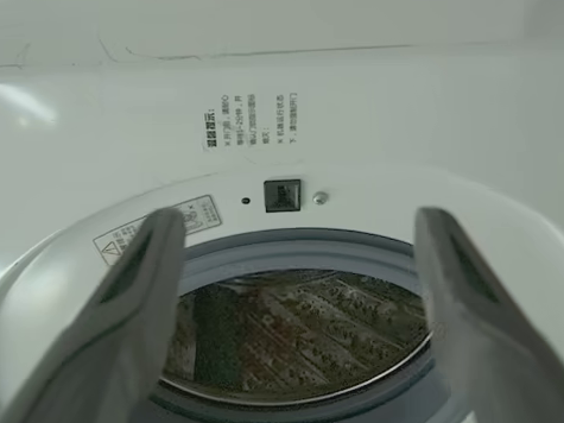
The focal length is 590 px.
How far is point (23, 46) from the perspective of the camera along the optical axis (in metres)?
0.287

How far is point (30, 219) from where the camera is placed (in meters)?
0.327

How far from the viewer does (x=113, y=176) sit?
0.312 m

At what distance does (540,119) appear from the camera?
1.013ft

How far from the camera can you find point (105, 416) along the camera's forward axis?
78mm

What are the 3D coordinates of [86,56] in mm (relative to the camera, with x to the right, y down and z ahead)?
(-93, -74, 276)

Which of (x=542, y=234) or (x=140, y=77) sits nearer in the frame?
(x=140, y=77)

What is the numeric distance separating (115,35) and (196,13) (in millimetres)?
46

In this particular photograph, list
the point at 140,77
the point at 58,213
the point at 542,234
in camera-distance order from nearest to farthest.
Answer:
the point at 140,77 → the point at 58,213 → the point at 542,234

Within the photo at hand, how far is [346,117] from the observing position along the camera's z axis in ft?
0.978

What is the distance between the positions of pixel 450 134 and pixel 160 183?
0.157m

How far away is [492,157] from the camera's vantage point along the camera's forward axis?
1.056 feet

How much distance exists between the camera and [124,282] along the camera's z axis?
0.312 ft

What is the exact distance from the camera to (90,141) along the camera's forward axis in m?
0.297

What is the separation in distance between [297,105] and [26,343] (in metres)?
0.271

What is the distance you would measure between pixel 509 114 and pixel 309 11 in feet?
0.395

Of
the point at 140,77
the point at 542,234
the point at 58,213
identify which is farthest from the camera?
the point at 542,234

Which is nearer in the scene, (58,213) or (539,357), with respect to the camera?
(539,357)

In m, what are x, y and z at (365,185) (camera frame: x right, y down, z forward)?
(0.050, -0.016, 0.353)

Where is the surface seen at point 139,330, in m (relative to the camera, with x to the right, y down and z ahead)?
(-0.021, 0.018, 0.089)

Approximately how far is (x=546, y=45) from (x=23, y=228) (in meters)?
0.295

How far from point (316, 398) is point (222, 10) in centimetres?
46.7
